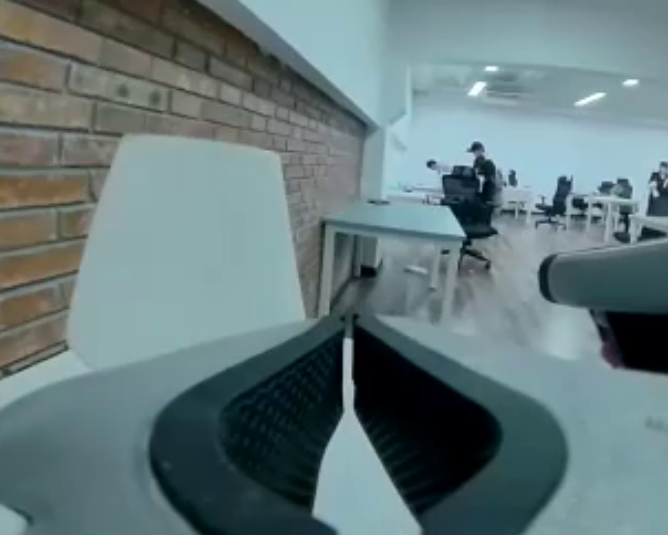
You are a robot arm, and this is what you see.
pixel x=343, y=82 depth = 1.39 meters.
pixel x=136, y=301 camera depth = 0.23 meters.
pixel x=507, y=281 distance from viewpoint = 3.26 meters.
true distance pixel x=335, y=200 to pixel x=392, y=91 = 1.30 meters.
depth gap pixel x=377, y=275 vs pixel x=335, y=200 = 1.18 meters.
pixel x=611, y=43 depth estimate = 1.93 meters.
